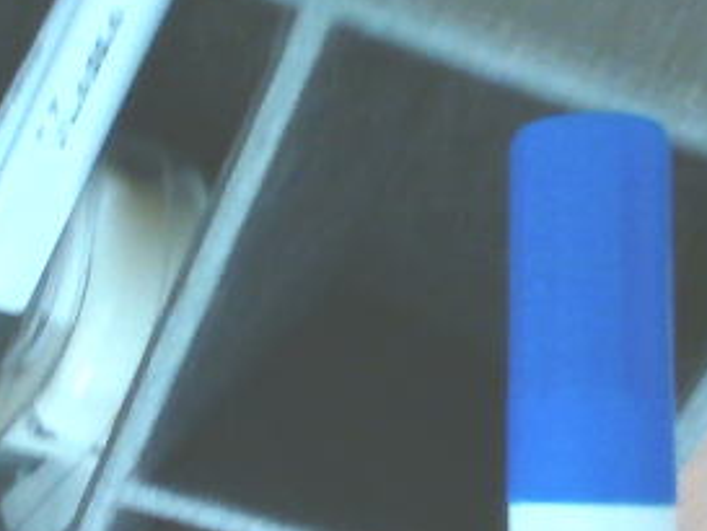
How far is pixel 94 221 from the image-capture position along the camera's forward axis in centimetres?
26.7

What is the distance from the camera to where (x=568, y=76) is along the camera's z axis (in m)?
0.19

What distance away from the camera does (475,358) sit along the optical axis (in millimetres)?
294

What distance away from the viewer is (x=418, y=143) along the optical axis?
0.945ft

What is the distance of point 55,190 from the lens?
26.1 cm

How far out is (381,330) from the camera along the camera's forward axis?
0.960 ft

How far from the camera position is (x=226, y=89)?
0.31m

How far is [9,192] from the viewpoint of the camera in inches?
10.25

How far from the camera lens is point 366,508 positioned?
0.785 ft
